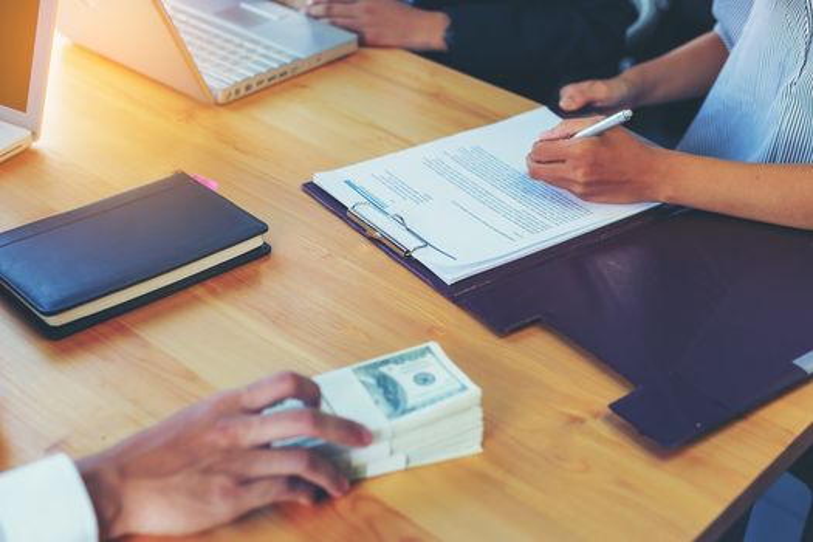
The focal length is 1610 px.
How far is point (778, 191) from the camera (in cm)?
123.7
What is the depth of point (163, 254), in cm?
114.5
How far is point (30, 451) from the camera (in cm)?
101.5
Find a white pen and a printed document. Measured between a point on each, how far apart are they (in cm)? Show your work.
White pen: pixel (604, 124), depth ~ 122.7 cm
Printed document: pixel (469, 198), depth ~ 123.9 cm
Offset across the image ~ 11.7 cm
Depth offset = 123.9 - 122.7 = 1.2 cm
Straight-line distance = sqrt(offset across the image**2 + depth offset**2) = sqrt(11.7**2 + 1.2**2) = 11.8 cm
